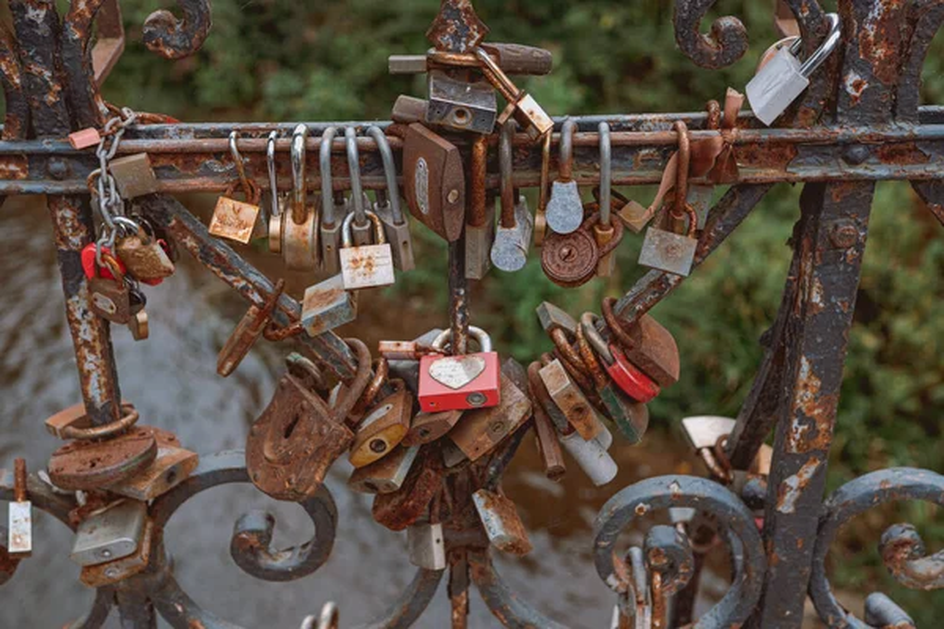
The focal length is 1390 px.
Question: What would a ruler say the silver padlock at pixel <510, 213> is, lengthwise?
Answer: About 9.7 cm

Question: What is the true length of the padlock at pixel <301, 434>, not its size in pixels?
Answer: About 12.3 cm

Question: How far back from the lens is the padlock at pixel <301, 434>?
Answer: About 95.7 cm

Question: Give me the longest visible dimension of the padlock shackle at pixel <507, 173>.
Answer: About 6.9 cm

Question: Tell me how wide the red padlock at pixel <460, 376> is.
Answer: About 5.5 cm

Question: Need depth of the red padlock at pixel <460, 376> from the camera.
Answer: About 94.1 cm

